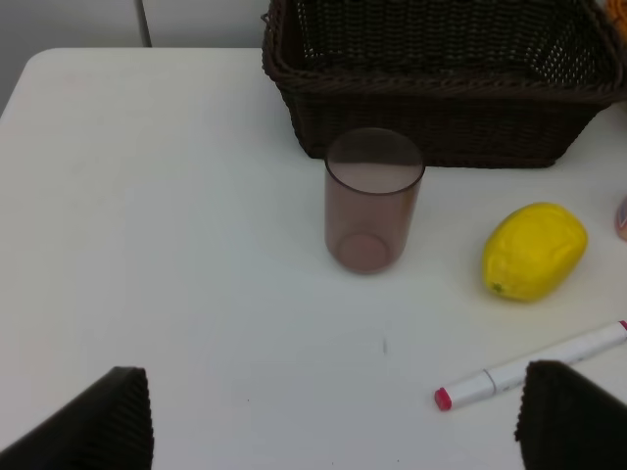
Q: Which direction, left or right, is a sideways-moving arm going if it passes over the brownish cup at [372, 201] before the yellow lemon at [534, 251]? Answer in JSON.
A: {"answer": "right"}
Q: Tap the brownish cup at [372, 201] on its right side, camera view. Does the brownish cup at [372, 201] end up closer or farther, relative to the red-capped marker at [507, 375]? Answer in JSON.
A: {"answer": "farther"}
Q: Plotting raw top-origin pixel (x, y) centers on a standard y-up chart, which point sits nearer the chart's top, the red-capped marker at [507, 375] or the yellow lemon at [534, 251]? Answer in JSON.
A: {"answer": "the red-capped marker"}
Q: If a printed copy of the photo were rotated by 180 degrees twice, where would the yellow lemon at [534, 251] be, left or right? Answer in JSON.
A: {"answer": "right"}
